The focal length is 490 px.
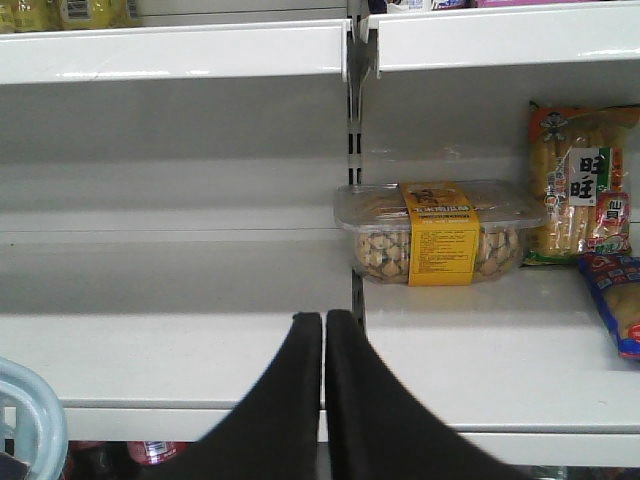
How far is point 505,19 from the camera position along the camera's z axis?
0.27 metres

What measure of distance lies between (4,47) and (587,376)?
513 millimetres

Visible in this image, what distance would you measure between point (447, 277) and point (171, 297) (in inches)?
13.08

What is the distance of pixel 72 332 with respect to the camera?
0.54 m

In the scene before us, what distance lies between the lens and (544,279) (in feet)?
1.95

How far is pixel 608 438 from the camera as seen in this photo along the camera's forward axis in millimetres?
374

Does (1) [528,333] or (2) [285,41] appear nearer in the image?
(2) [285,41]

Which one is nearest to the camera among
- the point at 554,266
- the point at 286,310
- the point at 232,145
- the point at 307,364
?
the point at 307,364

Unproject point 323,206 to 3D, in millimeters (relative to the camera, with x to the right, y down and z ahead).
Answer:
(6, -29, 716)

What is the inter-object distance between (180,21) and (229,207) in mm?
258

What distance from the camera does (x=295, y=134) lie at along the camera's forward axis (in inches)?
26.60

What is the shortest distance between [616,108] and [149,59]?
554 mm

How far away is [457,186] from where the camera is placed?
0.64m

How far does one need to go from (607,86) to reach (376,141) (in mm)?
292

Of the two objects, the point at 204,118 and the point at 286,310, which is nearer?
the point at 286,310

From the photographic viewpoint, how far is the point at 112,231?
2.491ft

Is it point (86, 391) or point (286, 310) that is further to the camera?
point (286, 310)

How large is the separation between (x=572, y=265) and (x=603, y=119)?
0.598 ft

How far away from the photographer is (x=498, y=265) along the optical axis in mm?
579

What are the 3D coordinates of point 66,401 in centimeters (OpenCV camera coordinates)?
(-22.5, 15.6, 44.0)

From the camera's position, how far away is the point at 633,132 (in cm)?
64.1

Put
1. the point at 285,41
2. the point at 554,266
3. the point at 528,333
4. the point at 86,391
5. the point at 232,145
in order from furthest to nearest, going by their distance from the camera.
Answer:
1. the point at 232,145
2. the point at 554,266
3. the point at 528,333
4. the point at 86,391
5. the point at 285,41

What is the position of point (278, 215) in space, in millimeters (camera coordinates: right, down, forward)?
(-61, -16, 727)
